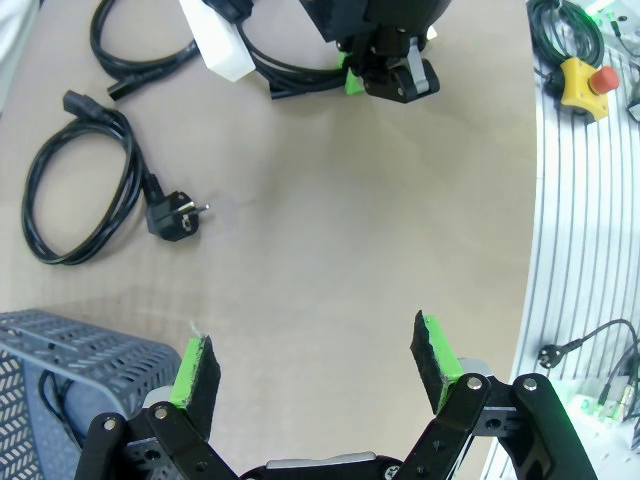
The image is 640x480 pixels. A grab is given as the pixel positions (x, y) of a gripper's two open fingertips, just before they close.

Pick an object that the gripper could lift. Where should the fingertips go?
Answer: [[84, 277], [89, 227]]

